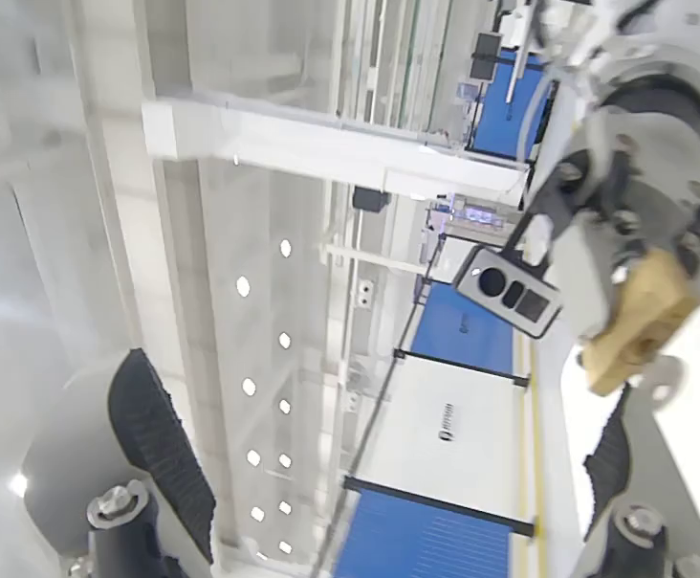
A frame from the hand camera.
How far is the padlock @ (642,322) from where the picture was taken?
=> Roughly 0.4 ft.
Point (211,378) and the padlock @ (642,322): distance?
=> I get 17.2 ft.
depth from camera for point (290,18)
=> Looks like 16.8 ft.
